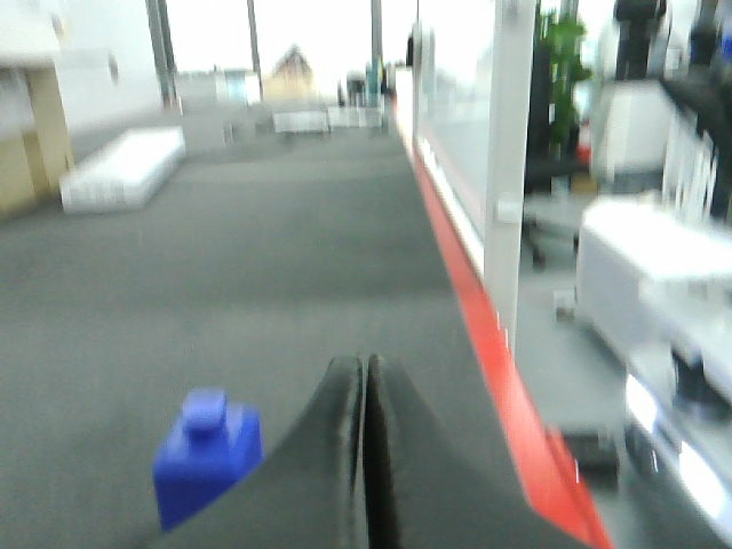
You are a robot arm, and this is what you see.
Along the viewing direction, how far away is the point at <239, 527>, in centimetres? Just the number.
6.4
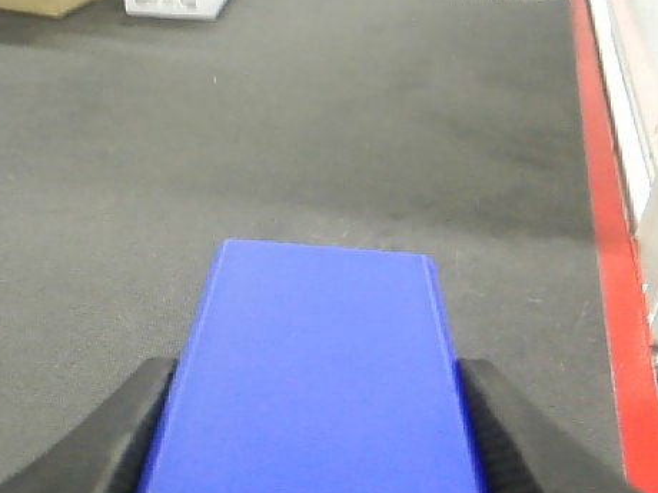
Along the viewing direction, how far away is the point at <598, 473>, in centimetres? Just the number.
9.1
